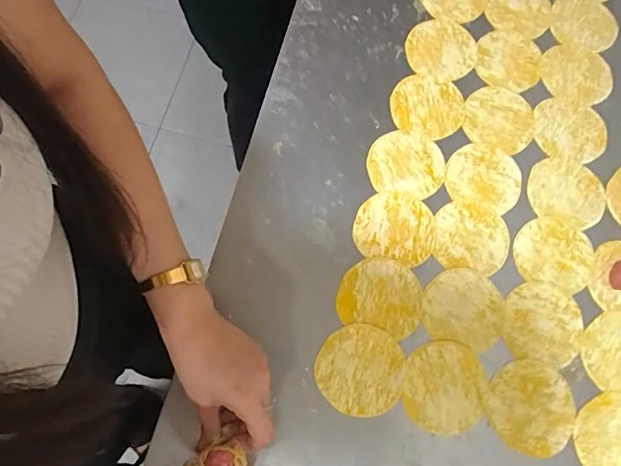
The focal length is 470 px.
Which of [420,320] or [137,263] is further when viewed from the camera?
[420,320]

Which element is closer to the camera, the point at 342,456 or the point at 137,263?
the point at 137,263

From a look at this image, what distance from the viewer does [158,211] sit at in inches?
14.98

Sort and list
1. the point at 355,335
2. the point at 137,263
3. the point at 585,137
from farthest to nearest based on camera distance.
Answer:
the point at 585,137, the point at 355,335, the point at 137,263

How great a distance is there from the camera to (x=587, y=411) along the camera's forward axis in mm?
443

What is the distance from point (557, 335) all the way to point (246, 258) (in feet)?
1.042

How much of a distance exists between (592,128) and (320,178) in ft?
1.023

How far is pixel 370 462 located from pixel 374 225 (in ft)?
0.740

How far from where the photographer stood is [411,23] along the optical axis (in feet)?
1.832

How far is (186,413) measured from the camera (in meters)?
0.431

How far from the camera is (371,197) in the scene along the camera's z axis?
49.6cm

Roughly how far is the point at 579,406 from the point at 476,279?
0.488ft

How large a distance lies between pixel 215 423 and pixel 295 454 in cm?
8.1

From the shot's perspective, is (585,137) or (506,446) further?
(585,137)

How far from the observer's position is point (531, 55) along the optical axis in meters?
0.550

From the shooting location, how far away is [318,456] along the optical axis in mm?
425

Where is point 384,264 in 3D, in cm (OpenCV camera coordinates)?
(7.5, 3.2, 47.6)

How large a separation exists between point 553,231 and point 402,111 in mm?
207

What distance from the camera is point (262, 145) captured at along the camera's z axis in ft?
1.676

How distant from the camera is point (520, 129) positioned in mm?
524

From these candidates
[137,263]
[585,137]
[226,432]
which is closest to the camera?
[137,263]

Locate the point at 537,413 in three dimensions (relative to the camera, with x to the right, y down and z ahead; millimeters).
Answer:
(213, 170, 440)

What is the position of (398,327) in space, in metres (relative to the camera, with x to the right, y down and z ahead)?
(0.086, 0.093, 0.460)
